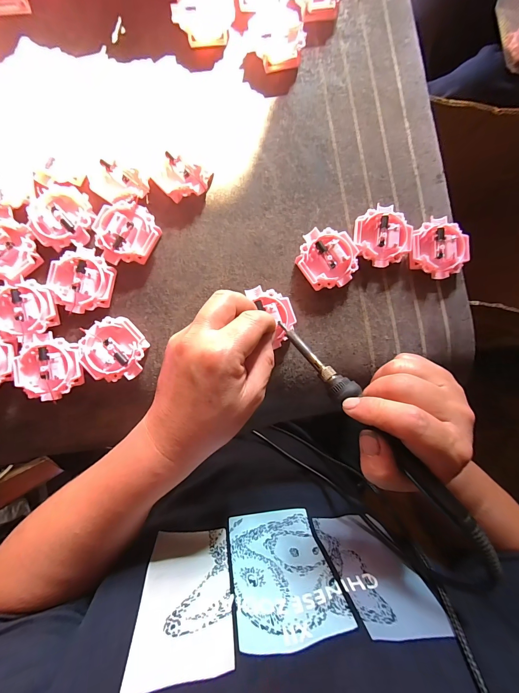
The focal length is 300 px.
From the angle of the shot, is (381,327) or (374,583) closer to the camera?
(374,583)

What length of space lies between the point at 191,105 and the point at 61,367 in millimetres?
263

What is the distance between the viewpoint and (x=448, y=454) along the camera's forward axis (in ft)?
0.594

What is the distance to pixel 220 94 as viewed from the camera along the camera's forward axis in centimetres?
28.4

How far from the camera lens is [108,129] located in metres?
0.271

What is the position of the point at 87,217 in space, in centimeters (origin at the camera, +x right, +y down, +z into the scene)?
(-14.9, -11.2, 26.0)

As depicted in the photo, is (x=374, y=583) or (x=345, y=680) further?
(x=374, y=583)

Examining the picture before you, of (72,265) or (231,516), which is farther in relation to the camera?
(231,516)

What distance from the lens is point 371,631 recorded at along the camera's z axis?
0.617 feet

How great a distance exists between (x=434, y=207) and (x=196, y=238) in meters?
0.229

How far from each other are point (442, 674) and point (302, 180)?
36.8 centimetres

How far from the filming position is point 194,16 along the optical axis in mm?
277

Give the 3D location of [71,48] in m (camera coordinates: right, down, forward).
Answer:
(-0.177, -0.280, 0.283)

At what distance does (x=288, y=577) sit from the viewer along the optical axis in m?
0.240

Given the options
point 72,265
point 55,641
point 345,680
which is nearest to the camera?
point 345,680

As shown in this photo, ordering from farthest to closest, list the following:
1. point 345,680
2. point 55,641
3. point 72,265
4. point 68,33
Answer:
point 68,33
point 72,265
point 55,641
point 345,680

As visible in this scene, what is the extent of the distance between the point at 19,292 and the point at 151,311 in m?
0.108

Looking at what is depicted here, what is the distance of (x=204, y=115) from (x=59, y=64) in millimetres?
144

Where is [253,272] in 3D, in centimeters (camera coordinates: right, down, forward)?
(-0.5, -6.8, 27.8)

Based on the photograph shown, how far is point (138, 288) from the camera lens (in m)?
0.271

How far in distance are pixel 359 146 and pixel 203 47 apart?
0.177 m

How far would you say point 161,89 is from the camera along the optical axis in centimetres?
27.9

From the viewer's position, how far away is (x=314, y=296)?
0.278 meters
